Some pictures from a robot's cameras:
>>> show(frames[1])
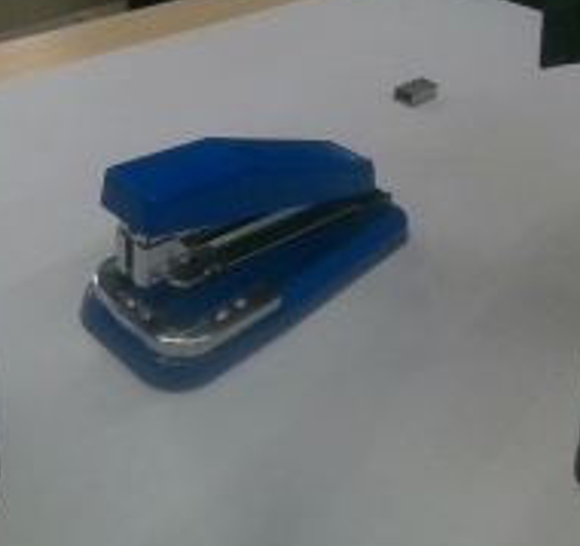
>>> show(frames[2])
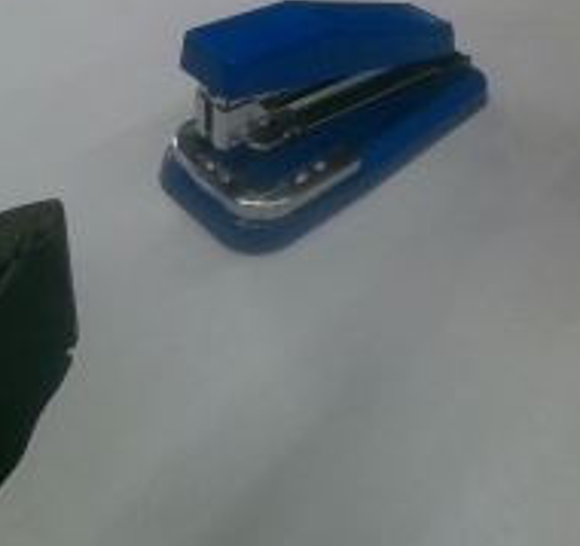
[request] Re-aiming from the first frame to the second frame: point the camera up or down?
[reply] down
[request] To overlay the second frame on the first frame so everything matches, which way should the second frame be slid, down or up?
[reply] down
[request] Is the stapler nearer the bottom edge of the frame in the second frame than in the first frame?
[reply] no
